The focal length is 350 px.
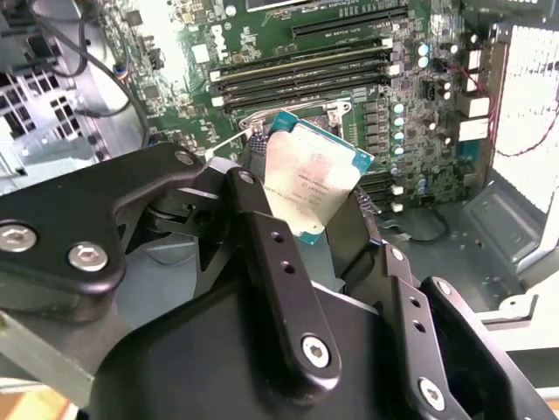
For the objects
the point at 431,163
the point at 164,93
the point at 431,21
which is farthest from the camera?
the point at 431,163

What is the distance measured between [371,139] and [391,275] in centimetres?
23.7

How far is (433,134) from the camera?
32.1cm

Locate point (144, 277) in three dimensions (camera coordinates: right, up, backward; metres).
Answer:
(-0.137, -0.071, -0.355)

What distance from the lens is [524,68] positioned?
235 mm

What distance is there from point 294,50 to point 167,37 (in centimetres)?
10.6

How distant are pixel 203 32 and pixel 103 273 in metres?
0.27

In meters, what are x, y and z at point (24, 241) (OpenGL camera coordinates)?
(-0.043, -0.006, -0.058)

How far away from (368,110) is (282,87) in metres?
0.08

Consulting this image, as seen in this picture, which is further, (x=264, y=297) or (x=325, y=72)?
(x=325, y=72)

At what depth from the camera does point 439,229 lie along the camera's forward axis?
0.33 meters

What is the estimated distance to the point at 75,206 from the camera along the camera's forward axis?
7.0 cm

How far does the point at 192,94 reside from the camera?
30.9 centimetres

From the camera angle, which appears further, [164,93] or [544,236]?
[164,93]

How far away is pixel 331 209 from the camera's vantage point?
15.6 cm

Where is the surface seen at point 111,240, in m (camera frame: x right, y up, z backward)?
(-0.033, -0.006, -0.068)

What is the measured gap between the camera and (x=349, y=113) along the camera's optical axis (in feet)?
1.03

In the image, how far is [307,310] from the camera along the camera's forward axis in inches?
2.73

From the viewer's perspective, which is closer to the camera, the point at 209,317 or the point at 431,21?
the point at 209,317

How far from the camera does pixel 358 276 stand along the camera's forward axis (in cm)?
12.3

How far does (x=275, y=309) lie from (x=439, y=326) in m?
0.06

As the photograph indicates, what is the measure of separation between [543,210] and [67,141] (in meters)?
0.38

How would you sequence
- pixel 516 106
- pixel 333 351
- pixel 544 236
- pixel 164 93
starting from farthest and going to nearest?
pixel 164 93 → pixel 516 106 → pixel 544 236 → pixel 333 351
